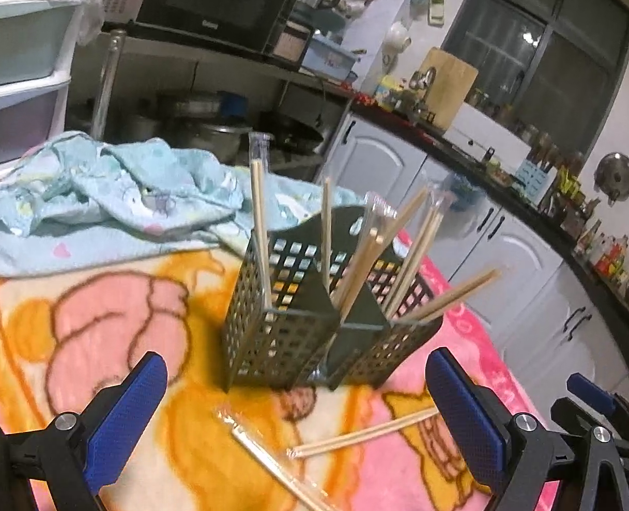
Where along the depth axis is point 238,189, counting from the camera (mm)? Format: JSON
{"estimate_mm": 460}
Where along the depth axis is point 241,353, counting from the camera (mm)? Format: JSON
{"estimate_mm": 230}
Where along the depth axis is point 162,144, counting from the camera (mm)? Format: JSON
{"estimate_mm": 452}
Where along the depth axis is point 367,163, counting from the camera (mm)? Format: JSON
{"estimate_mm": 1460}
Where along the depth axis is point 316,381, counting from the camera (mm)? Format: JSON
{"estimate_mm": 290}
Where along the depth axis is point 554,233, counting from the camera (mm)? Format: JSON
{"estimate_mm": 1344}
